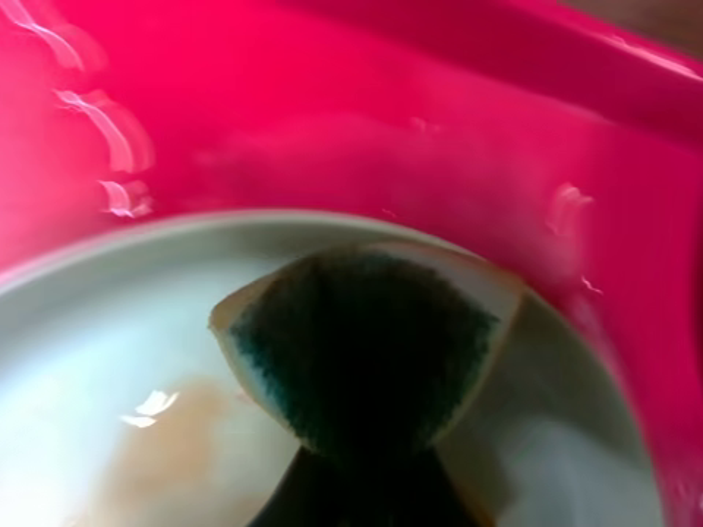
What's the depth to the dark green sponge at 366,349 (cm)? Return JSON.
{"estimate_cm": 7.5}

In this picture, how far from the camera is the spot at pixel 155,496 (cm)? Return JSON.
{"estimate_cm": 10.3}

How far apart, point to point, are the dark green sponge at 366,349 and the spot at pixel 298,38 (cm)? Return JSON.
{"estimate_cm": 7.3}

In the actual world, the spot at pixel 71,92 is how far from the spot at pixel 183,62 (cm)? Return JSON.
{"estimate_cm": 2.2}

